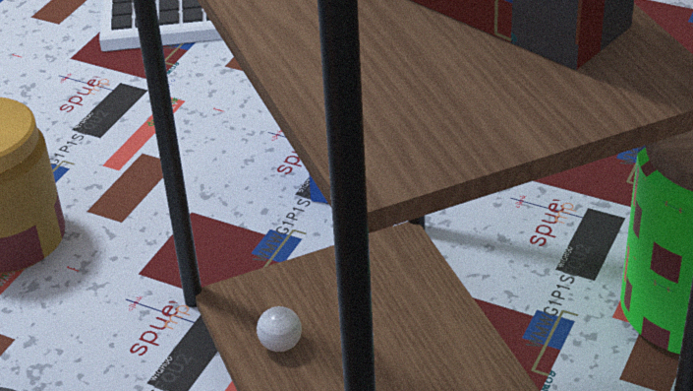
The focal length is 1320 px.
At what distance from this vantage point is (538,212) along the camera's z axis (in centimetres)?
88.5

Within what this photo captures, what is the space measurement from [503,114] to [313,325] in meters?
0.35

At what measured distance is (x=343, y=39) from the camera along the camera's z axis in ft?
1.28

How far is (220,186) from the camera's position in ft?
3.02

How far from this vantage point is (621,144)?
1.554 feet

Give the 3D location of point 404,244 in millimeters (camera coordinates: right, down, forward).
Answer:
(37, 32, 853)

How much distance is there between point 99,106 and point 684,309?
18.55 inches

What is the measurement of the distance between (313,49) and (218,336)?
32.0 cm

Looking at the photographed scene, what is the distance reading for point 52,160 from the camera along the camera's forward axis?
3.125ft

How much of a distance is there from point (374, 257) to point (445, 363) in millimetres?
101

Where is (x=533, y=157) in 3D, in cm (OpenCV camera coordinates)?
(6.5, -1.3, 46.2)

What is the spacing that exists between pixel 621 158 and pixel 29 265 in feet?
1.34

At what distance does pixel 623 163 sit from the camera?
3.017 feet

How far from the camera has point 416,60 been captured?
51.0cm

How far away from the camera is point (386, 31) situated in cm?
52.7

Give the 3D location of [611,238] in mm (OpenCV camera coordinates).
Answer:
(173, 28, 862)

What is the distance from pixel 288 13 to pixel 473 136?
0.11 metres

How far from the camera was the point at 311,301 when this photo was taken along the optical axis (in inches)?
32.16
